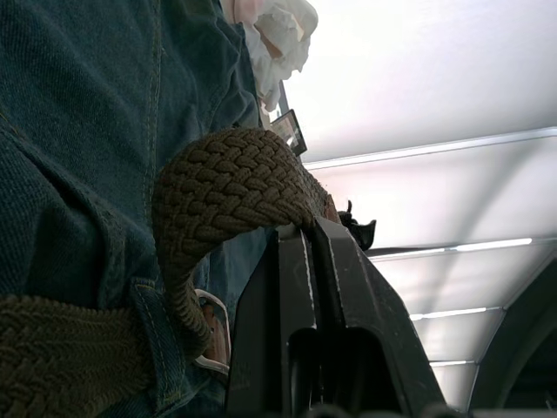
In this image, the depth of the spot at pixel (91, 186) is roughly 5.4 inches.
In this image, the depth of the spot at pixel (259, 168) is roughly 3.3 inches.
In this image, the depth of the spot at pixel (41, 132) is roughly 4.6 inches.
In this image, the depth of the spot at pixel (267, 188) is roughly 3.3 inches.
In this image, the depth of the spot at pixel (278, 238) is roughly 3.2 inches.
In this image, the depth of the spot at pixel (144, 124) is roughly 7.1 inches.
